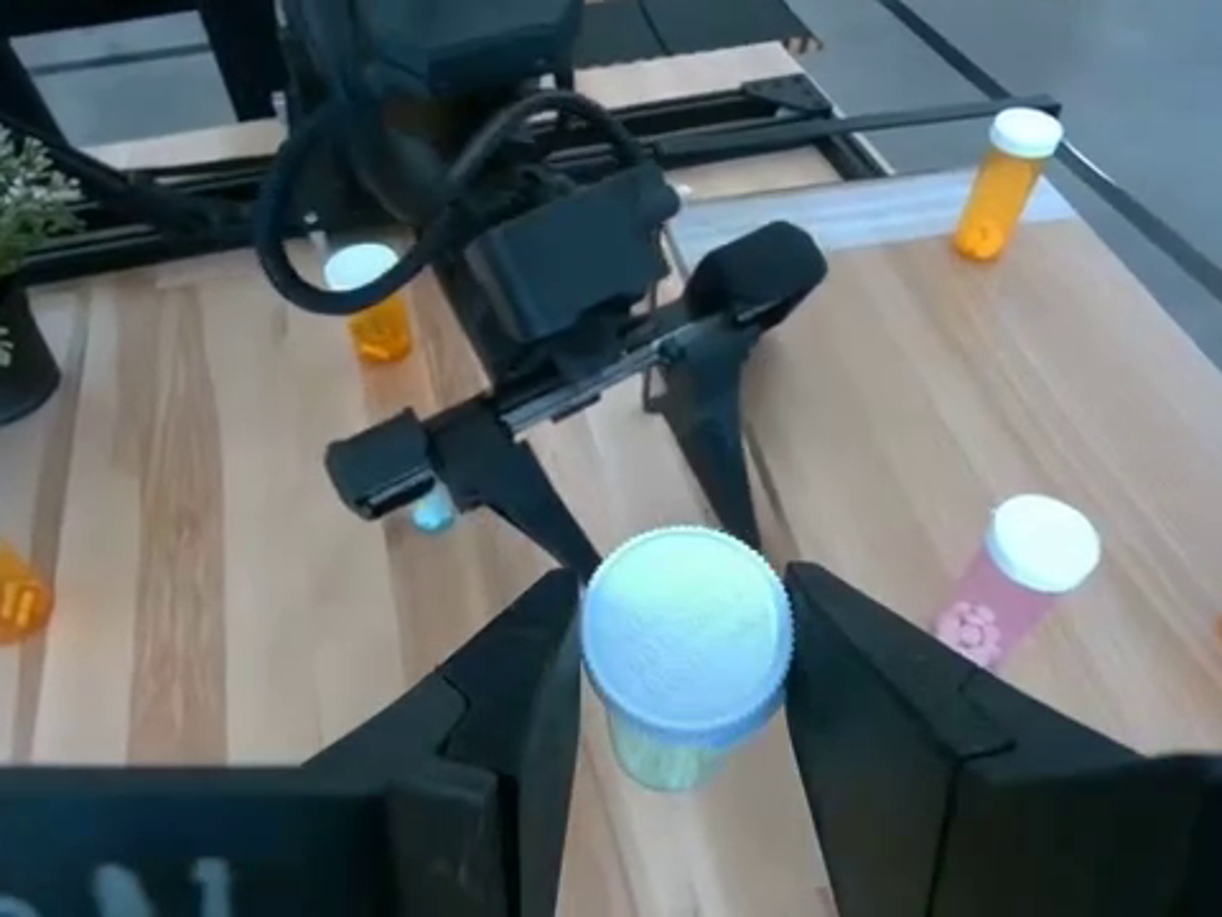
The distance from the camera to the green bottle comes out to 3.7 in.
The green bottle is approximately 0.9 in in width.
